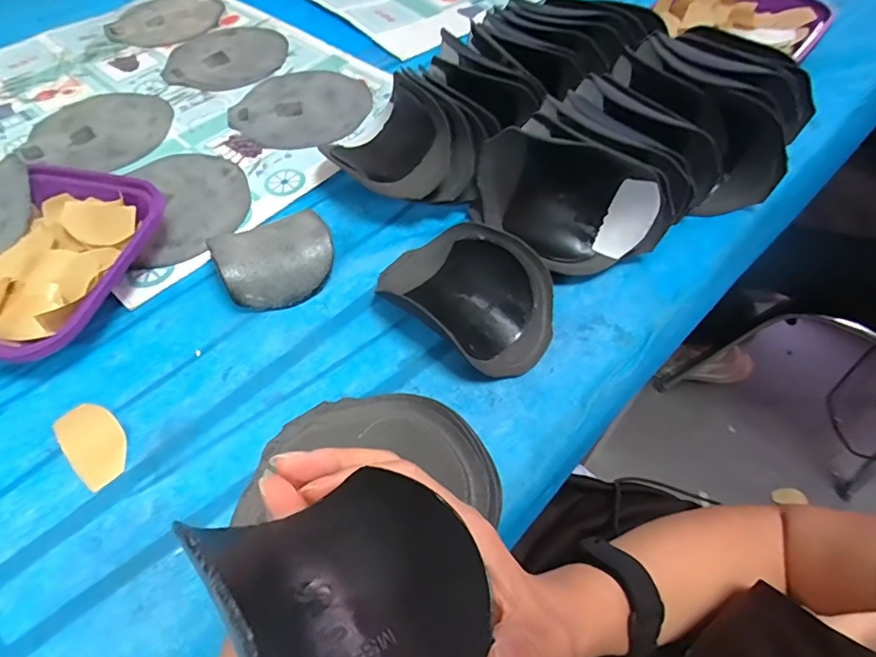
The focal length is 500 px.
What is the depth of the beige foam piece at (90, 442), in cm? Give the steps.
Edges: (71, 410), (116, 478)
Real span ≈ 5.7 cm
Span in pixels = sqrt((116 - 71)^2 + (478 - 410)^2) = 82 px
Depth = focal length * real span / span in pixels = 500 * 5.7 / 82 = 34.8 cm
